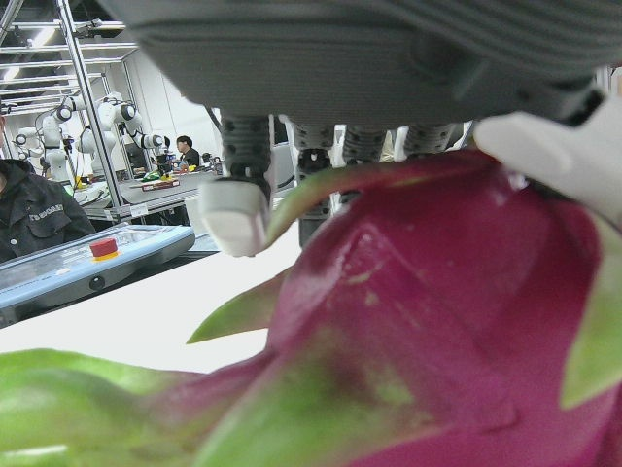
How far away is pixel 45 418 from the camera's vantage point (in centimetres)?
8.8

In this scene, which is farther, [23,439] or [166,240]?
[166,240]

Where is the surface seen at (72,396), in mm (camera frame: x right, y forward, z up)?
(-49, 91, -34)

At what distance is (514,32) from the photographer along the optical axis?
6.2 cm

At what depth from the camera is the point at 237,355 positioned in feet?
0.872

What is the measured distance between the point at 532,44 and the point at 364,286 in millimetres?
50

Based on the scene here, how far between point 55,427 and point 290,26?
0.086m

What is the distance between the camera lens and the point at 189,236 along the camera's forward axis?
1.952ft

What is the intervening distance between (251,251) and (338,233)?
3.2 cm

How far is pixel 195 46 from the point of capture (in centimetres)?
7.7

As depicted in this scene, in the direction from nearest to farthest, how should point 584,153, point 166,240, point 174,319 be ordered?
point 584,153, point 174,319, point 166,240

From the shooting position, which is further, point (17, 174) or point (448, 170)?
point (17, 174)

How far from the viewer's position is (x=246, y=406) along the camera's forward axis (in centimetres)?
8.6

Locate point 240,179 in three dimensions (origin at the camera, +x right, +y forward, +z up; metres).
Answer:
(-0.018, 0.114, 0.013)

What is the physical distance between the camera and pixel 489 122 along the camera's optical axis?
0.077 m

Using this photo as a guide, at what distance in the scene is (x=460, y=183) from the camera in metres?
0.096

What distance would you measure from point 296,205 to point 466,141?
1.68 inches

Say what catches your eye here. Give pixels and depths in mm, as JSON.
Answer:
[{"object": "dragon fruit", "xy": [438, 320], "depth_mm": 84}]
